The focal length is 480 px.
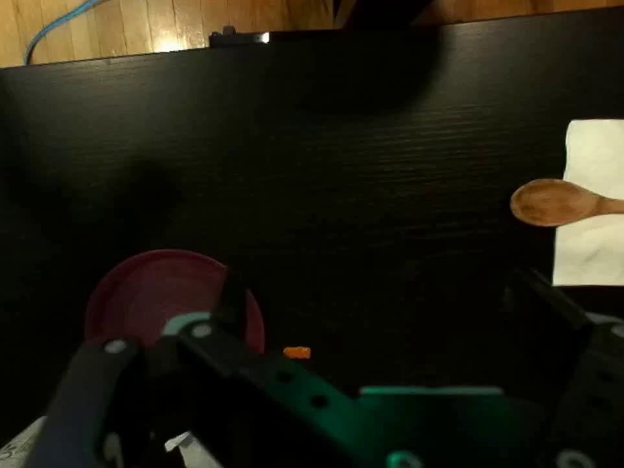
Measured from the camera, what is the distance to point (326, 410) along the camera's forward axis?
0.272ft

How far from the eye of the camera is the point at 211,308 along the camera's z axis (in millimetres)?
499

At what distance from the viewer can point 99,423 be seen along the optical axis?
0.271 feet

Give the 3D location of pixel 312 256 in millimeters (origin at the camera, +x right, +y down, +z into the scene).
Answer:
(0, 23, 494)

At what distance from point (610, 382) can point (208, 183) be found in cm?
42.2

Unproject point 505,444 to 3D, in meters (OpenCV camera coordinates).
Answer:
(0.034, 0.037, 0.085)

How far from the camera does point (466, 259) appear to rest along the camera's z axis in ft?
1.637

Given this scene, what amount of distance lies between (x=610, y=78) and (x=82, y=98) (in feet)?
1.658

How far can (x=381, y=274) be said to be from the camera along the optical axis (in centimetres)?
50.0

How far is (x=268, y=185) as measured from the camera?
1.570 feet

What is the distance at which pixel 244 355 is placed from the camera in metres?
0.101

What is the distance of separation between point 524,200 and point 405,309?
0.519 ft

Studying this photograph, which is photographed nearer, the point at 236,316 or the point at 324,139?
the point at 236,316

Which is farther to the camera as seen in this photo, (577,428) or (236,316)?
(236,316)

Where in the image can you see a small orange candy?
(297, 352)

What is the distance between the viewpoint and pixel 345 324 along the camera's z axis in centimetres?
50.9

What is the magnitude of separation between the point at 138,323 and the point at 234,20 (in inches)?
45.68
